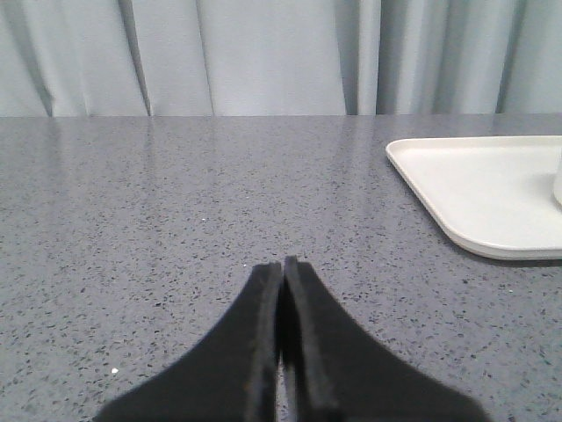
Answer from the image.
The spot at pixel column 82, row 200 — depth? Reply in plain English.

Measured from the camera, the spot at pixel column 82, row 200 is 14.0 in away.

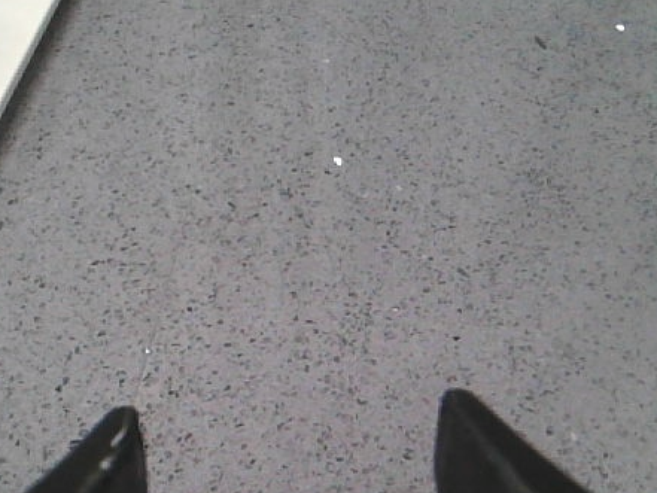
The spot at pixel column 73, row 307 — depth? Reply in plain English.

Measured from the camera, the spot at pixel column 73, row 307 is 11.2 in away.

